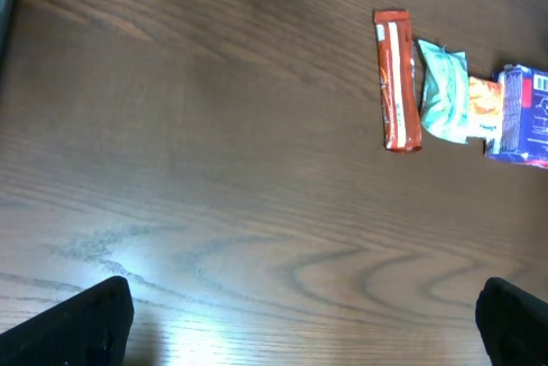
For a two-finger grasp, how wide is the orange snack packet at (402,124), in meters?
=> The orange snack packet at (402,124): about 0.042 meters.
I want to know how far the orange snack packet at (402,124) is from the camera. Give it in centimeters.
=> Roughly 44.7 centimeters.
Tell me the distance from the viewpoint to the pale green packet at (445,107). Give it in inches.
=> The pale green packet at (445,107) sits about 17.8 inches away.
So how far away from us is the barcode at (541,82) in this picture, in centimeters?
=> That's 46.9 centimeters.
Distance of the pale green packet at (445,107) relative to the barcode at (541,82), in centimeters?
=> Around 13.9 centimeters, point to point.
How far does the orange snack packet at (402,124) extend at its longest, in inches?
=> 7.0 inches end to end.
